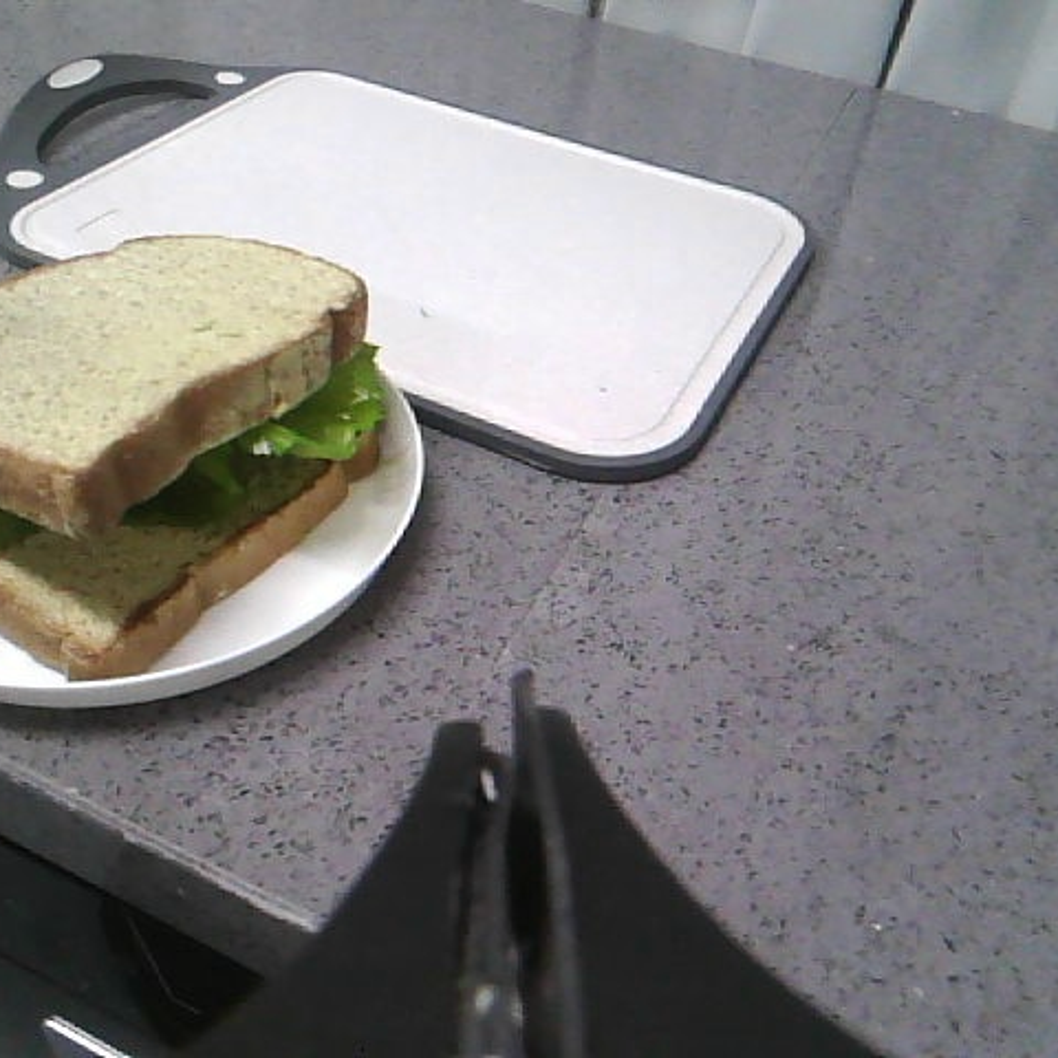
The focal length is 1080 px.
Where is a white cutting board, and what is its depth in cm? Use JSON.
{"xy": [574, 298], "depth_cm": 45.6}
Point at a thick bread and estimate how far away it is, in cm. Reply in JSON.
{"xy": [65, 386], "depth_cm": 28.0}
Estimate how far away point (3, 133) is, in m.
0.509
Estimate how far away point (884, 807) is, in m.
0.292
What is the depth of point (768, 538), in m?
0.366
